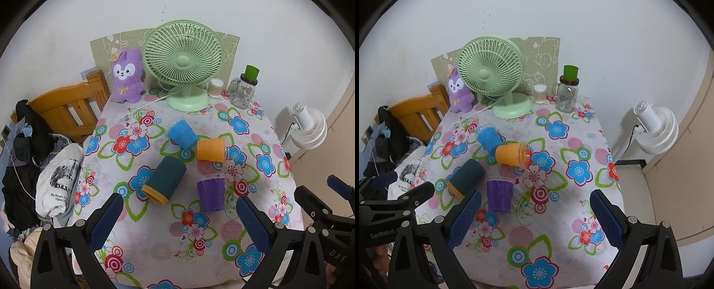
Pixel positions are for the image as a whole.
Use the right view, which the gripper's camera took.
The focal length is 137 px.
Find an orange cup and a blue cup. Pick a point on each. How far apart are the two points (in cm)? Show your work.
Orange cup: at (512, 153), depth ≈ 35.4 cm
Blue cup: at (489, 139), depth ≈ 39.3 cm
Difference in the image plane ≈ 8.9 cm
Depth difference = 39.3 − 35.4 = 3.9 cm
Distance = √(difference in the image plane² + depth difference²) = √(8.9² + 3.9²) = 9.7 cm
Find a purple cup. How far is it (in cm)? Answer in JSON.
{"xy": [500, 195], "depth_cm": 29.1}
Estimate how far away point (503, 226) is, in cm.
30.0
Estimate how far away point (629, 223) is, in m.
0.062
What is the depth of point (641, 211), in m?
0.932
